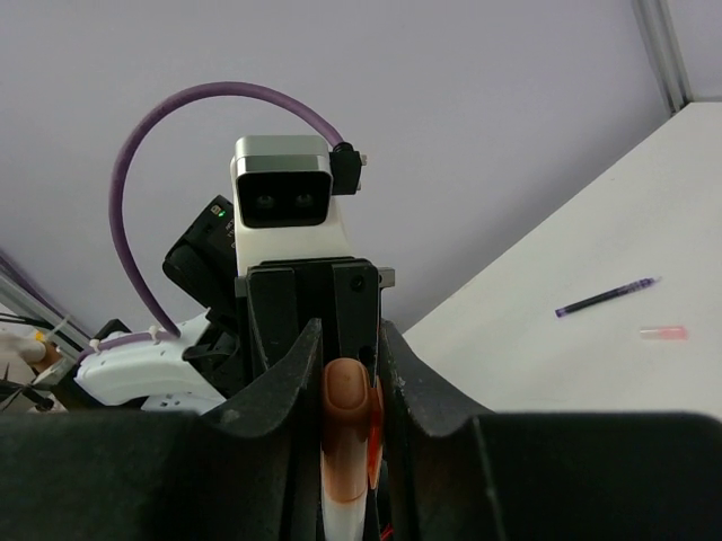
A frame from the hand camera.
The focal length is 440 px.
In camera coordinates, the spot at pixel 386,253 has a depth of 74 centimeters.
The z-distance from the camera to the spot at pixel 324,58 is 61 centimeters.
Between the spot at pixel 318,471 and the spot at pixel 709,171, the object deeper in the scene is the spot at pixel 709,171.
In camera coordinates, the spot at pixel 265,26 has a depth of 58 centimeters.
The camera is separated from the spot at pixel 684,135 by 68 centimeters.
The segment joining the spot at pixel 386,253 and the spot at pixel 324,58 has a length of 31 centimeters.
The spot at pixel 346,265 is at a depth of 20 centimeters.
